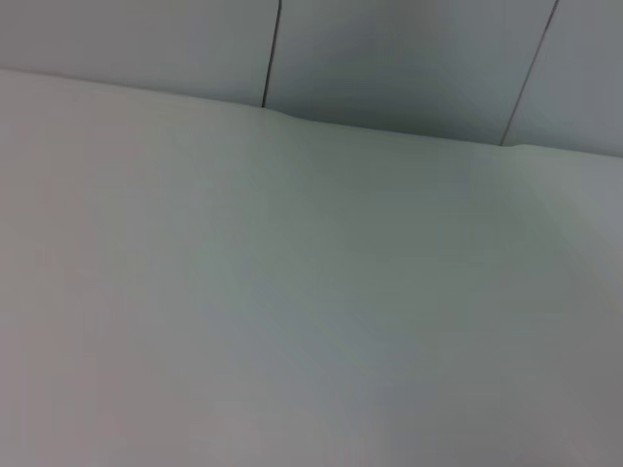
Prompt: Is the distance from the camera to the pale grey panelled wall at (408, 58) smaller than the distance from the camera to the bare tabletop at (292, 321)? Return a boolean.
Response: false

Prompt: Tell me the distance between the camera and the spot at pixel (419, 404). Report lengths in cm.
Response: 37.4 cm.

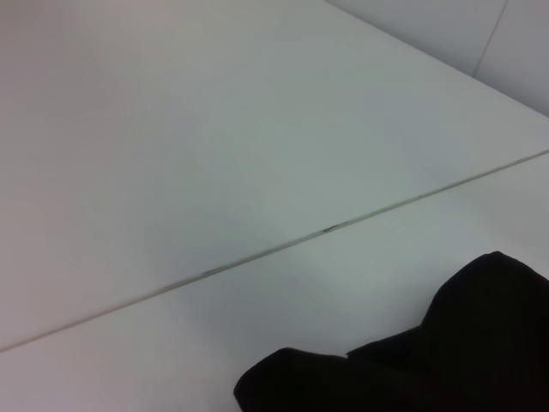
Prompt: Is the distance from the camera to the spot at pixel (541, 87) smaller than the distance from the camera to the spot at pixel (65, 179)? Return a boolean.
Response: false

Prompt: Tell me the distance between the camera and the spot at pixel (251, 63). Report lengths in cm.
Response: 65.6 cm.

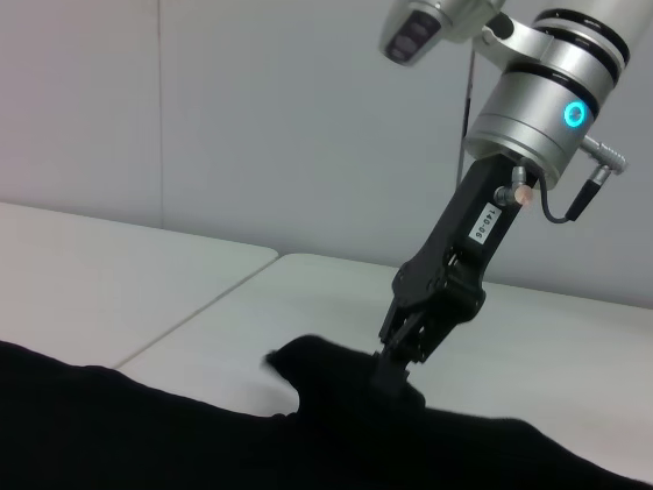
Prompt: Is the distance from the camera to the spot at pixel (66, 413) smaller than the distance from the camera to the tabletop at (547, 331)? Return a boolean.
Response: true

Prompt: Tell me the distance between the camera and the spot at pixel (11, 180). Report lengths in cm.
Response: 99.6 cm.

